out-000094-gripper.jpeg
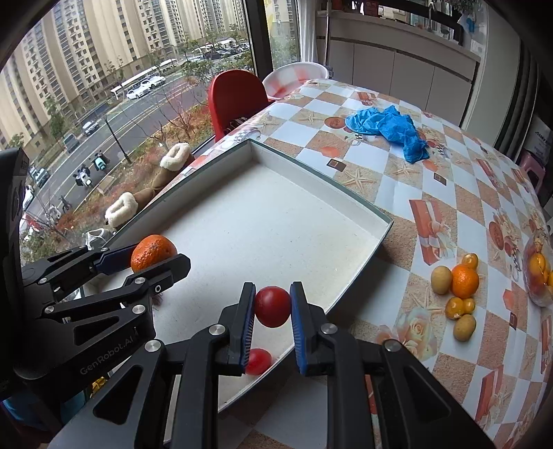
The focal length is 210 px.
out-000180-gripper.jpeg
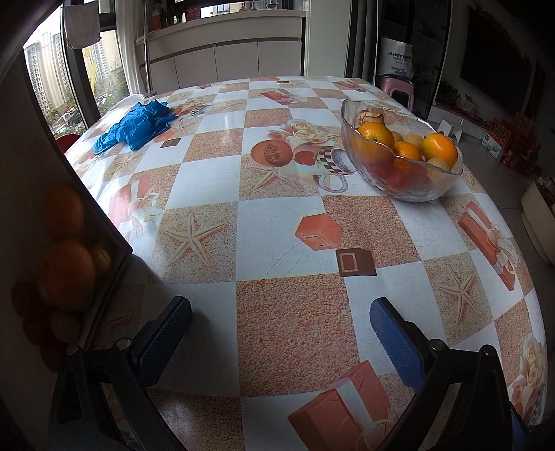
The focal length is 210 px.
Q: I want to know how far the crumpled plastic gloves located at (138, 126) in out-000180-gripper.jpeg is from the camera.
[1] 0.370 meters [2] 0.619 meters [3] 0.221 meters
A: [3]
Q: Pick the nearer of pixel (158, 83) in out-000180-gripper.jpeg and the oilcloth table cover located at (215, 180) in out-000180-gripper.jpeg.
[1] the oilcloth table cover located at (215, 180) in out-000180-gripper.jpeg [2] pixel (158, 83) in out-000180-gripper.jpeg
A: [1]
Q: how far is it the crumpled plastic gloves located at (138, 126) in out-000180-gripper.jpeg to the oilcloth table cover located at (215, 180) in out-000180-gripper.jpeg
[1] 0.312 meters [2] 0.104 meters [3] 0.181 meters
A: [3]
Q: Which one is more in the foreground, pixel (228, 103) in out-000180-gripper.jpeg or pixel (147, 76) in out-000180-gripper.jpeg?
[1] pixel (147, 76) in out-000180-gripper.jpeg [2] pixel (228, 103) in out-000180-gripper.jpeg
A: [2]
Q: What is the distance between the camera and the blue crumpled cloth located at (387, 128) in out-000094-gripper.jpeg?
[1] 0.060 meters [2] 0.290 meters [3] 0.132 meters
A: [2]
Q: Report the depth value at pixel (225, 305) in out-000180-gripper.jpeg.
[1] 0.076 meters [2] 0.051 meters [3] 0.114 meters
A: [3]
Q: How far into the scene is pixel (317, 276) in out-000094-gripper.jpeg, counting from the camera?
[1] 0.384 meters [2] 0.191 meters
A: [2]
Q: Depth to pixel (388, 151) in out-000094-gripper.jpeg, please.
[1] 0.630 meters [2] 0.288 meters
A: [2]
